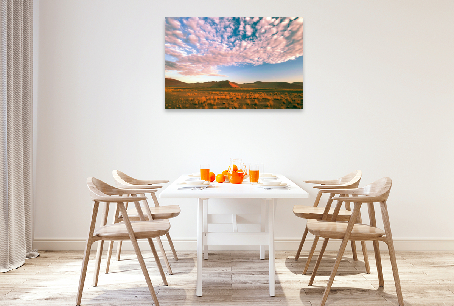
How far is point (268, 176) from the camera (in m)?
2.627
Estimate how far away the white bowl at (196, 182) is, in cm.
208.4
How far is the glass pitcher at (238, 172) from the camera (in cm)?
233.4
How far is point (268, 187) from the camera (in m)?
2.072
